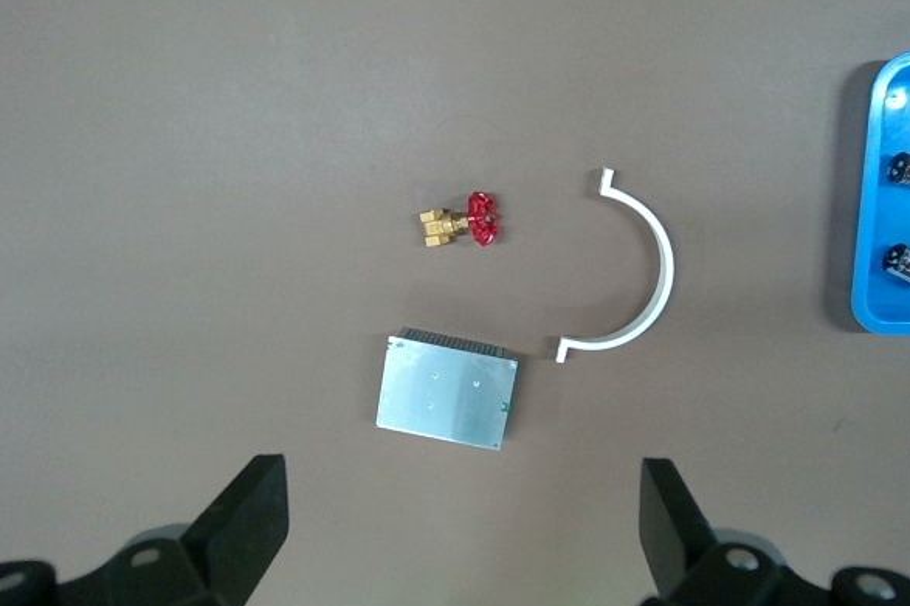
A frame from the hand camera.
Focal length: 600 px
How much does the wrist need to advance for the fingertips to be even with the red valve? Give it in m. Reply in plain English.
In the pointing direction, the distance still to close between the jaws and the red valve is 0.411 m.

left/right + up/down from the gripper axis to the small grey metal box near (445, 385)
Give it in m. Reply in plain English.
In the gripper frame, pointing the fingers straight at the small grey metal box near (445, 385) calls for a shift of 0.046 m to the left and 0.097 m down.

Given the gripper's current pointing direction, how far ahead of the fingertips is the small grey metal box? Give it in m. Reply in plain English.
The approach-axis offset between the TCP and the small grey metal box is 0.431 m.

